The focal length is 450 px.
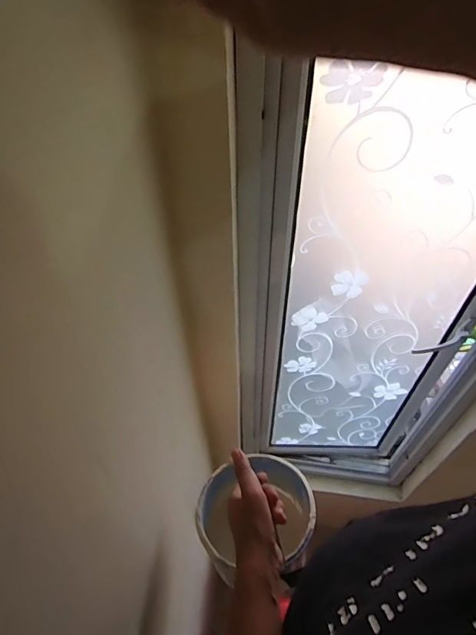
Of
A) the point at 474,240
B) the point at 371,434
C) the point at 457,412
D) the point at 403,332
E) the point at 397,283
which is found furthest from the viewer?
the point at 371,434

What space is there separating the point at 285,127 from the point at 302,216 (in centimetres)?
16.4

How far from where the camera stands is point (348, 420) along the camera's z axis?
1318mm

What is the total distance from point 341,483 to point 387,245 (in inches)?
40.35

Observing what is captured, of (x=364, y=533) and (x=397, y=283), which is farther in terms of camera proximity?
(x=397, y=283)

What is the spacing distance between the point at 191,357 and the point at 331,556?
43.9 cm

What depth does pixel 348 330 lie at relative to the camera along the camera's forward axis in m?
0.948

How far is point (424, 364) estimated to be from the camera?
107.8cm

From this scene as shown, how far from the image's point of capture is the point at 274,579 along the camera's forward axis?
498 mm

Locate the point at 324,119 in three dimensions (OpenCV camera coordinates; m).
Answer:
(0.111, -0.253, 0.572)

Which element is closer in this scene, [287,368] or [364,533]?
[364,533]

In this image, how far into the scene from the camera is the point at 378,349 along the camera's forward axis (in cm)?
101.0

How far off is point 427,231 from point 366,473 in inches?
40.25

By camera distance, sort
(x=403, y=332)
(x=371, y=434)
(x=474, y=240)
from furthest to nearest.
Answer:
1. (x=371, y=434)
2. (x=403, y=332)
3. (x=474, y=240)

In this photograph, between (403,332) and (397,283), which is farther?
(403,332)

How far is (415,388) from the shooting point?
1.142 meters

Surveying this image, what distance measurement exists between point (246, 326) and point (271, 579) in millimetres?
471

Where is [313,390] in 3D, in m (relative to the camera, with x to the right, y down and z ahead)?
(0.198, 0.192, 1.170)

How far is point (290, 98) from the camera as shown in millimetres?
530

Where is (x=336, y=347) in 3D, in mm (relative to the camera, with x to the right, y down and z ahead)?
(222, 68, 1005)

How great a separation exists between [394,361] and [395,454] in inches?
19.59

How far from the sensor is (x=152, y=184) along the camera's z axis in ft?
1.680

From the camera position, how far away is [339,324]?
3.080 feet
